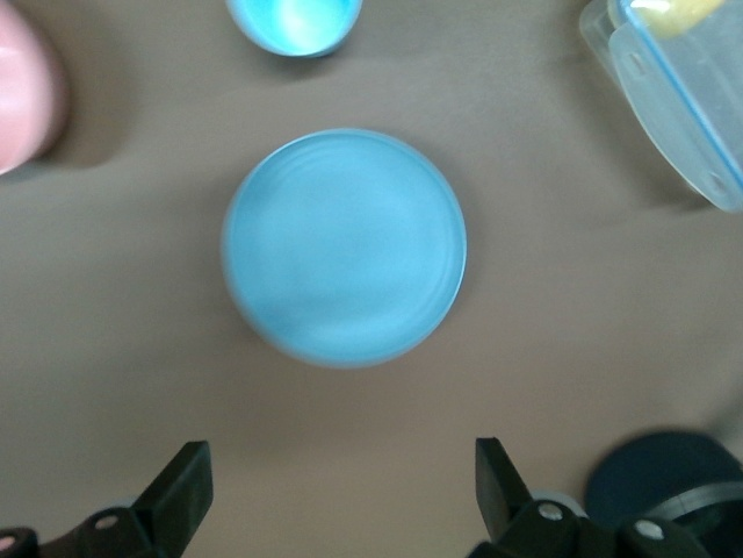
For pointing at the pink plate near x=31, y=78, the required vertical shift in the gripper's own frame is up.
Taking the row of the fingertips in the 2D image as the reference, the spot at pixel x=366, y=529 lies below it.
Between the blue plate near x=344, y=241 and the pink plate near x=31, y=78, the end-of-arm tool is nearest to the blue plate.
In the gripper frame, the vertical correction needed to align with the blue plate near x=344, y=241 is 6.7 cm up.
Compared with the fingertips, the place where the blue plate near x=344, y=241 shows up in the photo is higher.
